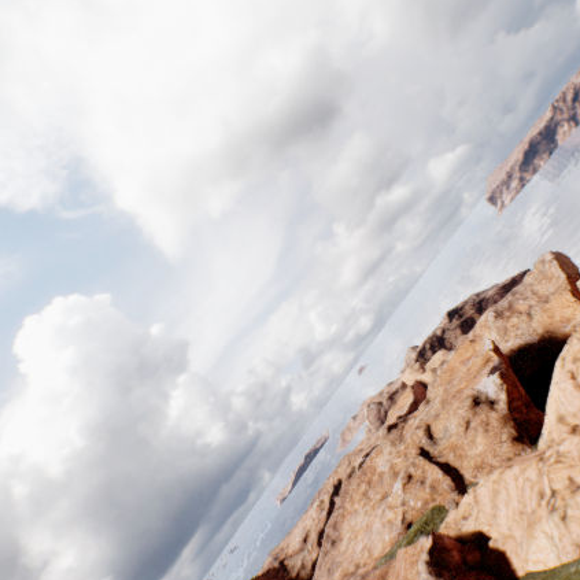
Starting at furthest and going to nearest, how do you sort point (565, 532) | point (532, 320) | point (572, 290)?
point (532, 320) > point (572, 290) > point (565, 532)

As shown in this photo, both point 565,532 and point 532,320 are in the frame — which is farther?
point 532,320

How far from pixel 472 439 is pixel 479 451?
6.71ft

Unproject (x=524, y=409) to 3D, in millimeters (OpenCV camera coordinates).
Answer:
(21488, 10970, 38031)

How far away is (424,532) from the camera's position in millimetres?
34259

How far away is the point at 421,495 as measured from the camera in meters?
40.3

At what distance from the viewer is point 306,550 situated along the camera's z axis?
233ft

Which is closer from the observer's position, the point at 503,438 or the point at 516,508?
the point at 516,508

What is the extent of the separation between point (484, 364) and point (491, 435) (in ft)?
46.3

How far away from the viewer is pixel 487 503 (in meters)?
26.0

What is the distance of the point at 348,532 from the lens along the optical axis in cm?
5112

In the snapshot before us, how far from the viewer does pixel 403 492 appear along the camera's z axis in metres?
43.1

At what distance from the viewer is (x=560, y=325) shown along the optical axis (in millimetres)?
56850

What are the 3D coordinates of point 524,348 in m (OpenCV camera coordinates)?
(34.73, 8.86, 61.92)

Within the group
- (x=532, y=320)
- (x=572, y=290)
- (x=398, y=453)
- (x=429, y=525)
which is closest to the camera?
(x=429, y=525)

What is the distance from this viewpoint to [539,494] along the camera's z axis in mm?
20792

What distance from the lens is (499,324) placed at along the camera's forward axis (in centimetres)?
7101

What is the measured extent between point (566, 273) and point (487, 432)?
35707mm

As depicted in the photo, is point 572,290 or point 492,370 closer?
point 492,370

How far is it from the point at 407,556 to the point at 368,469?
39.5 meters

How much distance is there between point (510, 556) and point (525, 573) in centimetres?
161

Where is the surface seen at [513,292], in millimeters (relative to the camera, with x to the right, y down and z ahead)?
(38745, 701, 73080)

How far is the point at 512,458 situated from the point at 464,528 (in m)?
9.93
